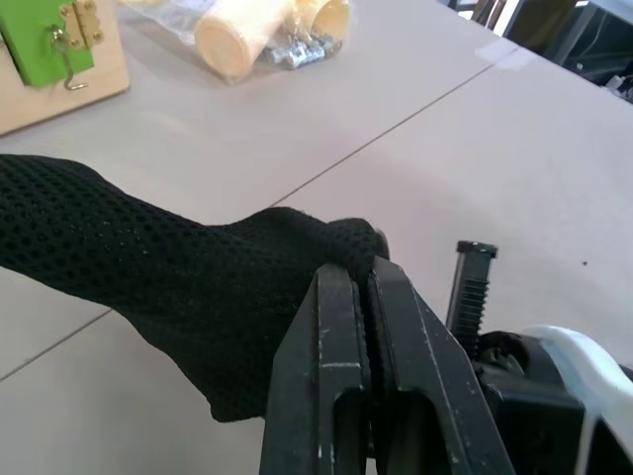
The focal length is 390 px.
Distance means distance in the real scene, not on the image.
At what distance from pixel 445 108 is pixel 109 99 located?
0.300m

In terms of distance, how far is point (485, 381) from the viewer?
9.3 cm

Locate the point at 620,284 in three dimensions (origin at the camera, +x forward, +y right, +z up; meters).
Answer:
(0.280, 0.222, -0.034)

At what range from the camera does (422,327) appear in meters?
0.068

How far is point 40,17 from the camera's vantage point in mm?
223

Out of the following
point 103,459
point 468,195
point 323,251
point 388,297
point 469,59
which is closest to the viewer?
point 388,297

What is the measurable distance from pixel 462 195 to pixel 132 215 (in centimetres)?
26.8

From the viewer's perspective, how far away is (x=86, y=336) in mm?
188

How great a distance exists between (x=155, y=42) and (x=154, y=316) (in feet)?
1.132

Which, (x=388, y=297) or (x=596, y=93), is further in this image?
(x=596, y=93)

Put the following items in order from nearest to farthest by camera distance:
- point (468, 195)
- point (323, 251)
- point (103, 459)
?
point (323, 251), point (103, 459), point (468, 195)

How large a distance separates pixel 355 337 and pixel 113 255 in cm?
6.0

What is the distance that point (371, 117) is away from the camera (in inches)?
13.77

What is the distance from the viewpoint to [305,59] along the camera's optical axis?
375 millimetres

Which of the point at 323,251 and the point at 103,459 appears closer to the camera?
the point at 323,251

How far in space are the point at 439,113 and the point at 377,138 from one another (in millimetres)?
85

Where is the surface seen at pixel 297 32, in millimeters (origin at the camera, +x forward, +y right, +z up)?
(368, -17, 195)

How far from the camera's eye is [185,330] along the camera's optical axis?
3.93 inches

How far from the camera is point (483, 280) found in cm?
12.6

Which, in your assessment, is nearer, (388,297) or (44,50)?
(388,297)

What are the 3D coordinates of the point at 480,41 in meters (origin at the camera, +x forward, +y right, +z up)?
(0.505, 0.216, 0.257)

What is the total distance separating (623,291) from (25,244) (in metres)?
0.346

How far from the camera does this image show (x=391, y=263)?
9.2 centimetres
